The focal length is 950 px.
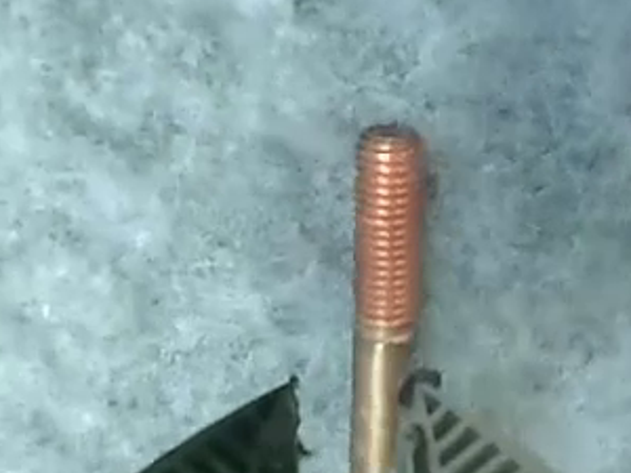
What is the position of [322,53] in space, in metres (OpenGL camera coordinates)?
(0.001, 0.024, -0.125)

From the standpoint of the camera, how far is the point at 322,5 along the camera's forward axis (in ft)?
0.402

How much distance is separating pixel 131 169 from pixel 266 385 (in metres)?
0.042

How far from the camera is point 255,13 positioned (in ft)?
0.399

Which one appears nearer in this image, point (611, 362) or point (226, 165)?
point (226, 165)

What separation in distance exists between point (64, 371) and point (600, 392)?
3.50 inches

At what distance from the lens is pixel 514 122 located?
0.443ft

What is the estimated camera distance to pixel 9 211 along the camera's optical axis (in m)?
0.128

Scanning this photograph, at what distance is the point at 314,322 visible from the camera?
0.474 feet

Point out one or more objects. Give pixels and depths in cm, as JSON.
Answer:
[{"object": "copper bolt", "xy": [388, 307], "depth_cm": 13.7}]

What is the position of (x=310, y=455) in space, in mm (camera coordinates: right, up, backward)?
(-1, -36, -154)

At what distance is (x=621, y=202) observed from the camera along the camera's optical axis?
145 millimetres

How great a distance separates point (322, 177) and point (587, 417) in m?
0.069

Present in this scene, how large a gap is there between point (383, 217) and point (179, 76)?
0.109 ft

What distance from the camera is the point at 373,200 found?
131mm

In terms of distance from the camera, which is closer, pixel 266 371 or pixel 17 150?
pixel 17 150

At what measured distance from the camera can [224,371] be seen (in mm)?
146
